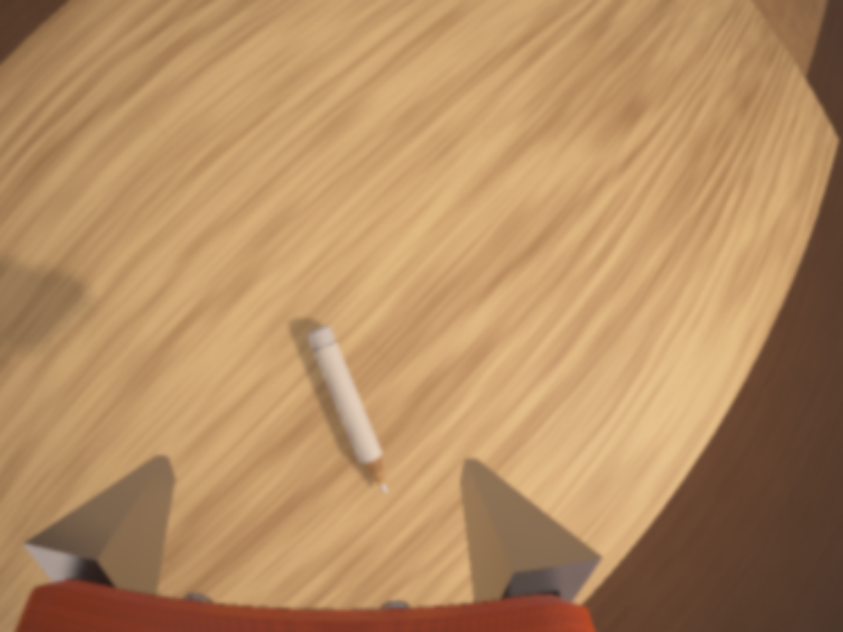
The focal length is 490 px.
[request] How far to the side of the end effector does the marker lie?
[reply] About 0.9 cm right, I think.
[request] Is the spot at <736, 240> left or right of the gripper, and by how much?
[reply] Roughly 29.7 cm right.
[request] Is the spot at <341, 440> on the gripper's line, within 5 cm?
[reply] no
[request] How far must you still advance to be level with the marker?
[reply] The marker is 9.3 cm ahead.
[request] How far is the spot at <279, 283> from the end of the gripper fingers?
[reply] Around 13.2 cm, I'd say.
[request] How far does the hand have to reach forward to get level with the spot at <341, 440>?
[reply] Approximately 9.3 cm.
